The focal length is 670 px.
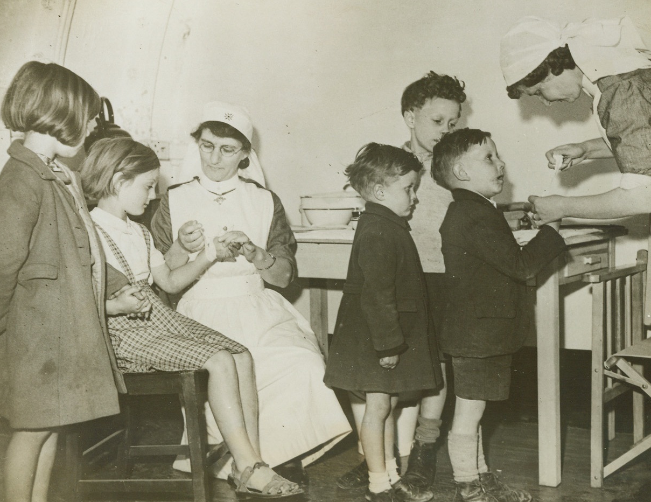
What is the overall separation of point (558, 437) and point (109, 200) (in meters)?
1.55

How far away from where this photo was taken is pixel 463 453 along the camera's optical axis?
6.38 ft

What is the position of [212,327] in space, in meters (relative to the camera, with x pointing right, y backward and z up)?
(-0.36, -2.17, -0.25)

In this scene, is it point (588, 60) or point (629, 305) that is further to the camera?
point (629, 305)

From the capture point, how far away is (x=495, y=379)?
1.94 meters

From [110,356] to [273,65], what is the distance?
4.54 feet

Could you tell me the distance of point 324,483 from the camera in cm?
218

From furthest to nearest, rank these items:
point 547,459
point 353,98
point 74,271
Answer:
point 353,98, point 547,459, point 74,271

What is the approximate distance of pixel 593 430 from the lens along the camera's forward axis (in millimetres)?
2096

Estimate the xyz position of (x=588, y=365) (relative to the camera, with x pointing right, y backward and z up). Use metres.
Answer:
(1.08, -2.75, -0.47)

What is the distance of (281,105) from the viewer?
2750mm

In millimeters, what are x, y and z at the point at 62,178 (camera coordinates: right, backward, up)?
(-714, -1827, 197)

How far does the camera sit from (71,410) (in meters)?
1.71

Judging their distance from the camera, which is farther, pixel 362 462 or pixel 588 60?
pixel 362 462

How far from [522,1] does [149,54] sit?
4.47 ft

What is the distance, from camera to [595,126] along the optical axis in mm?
2508

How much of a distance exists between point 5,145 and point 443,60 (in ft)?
5.39

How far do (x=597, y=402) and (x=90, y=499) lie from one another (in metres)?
1.60

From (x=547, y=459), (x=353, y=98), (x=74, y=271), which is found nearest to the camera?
(x=74, y=271)

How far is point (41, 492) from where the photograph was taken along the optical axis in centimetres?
178

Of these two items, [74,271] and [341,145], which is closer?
[74,271]

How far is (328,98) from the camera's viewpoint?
2.81 metres

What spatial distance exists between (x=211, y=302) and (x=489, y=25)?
1.49 meters
